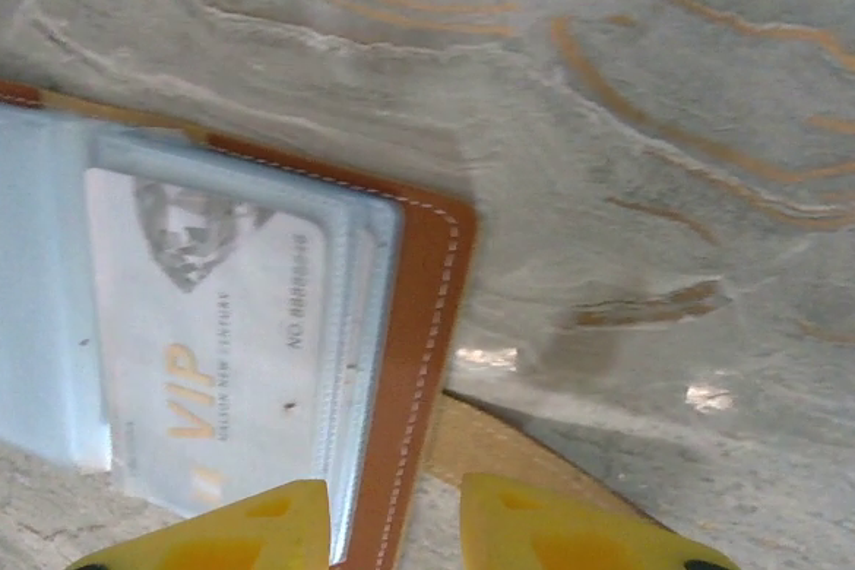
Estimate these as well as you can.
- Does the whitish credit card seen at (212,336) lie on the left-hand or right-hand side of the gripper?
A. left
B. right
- A
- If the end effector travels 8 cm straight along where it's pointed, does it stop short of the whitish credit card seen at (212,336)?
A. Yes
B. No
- B
